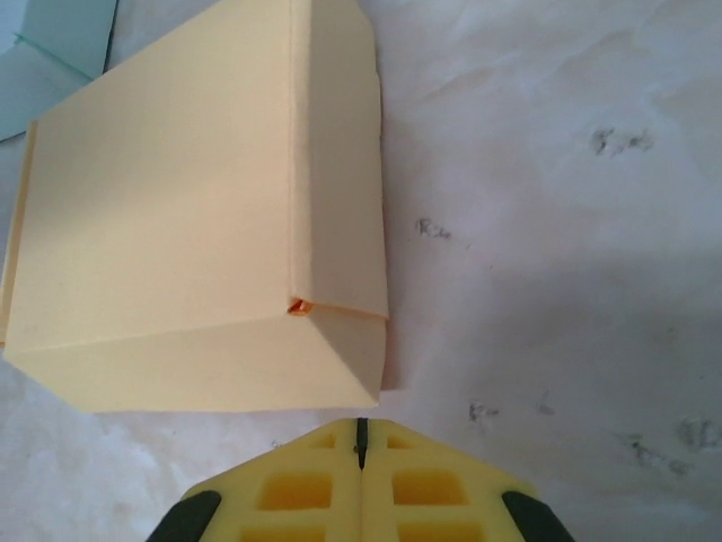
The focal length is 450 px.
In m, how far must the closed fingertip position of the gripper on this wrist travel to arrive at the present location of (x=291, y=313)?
0.032

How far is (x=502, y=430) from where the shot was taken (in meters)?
0.112

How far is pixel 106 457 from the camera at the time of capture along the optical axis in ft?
0.611

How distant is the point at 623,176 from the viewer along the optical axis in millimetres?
110

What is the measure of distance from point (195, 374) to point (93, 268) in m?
0.051

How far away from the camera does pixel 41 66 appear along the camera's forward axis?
228 millimetres

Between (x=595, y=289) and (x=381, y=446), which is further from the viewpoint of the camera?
(x=595, y=289)

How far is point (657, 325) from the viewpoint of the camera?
10.0 cm

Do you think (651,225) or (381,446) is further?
(651,225)

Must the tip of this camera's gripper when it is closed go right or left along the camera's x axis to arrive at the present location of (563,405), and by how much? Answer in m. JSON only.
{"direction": "right", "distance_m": 0.048}

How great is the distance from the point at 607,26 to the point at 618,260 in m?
0.065

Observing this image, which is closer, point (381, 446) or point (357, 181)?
point (381, 446)

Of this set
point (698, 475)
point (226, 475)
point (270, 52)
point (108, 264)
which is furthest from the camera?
point (108, 264)

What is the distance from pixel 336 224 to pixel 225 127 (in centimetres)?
4.3

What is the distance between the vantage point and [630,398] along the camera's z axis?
100 millimetres

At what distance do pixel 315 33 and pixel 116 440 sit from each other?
0.576ft

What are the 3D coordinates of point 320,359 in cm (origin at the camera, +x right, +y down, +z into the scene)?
(-1.0, 2.1, 11.0)

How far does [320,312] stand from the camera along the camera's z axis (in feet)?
0.334

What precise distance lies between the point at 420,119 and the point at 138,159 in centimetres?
9.1

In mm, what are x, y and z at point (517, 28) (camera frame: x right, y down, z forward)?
(47, -74, 132)

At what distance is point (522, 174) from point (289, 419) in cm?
10.4

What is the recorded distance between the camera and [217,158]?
0.121m

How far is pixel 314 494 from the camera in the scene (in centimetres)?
7.1

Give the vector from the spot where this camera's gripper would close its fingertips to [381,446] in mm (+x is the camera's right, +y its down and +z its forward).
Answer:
(3, -5, -16)

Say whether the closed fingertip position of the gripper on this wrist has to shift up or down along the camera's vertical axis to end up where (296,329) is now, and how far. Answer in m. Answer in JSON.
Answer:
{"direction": "up", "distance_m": 0.023}

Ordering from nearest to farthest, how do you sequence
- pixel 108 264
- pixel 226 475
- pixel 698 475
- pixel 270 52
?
1. pixel 226 475
2. pixel 698 475
3. pixel 270 52
4. pixel 108 264

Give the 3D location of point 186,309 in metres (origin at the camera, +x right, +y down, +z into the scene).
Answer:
(-0.046, 0.009, 0.117)
